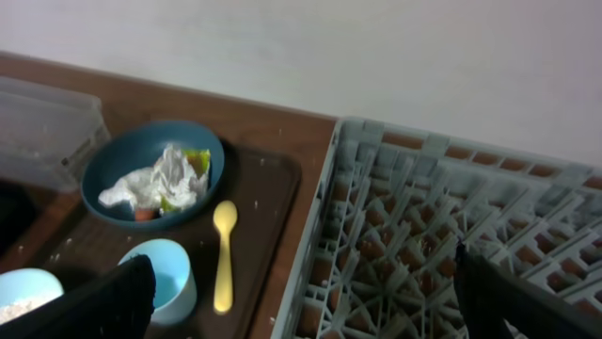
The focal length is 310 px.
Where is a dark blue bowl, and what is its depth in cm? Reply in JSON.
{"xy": [133, 152], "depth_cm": 50.0}
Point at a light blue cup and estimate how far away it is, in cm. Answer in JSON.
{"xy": [25, 282], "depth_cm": 33.9}
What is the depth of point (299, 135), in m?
0.57
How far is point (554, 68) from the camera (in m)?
0.44
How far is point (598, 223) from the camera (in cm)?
43.0
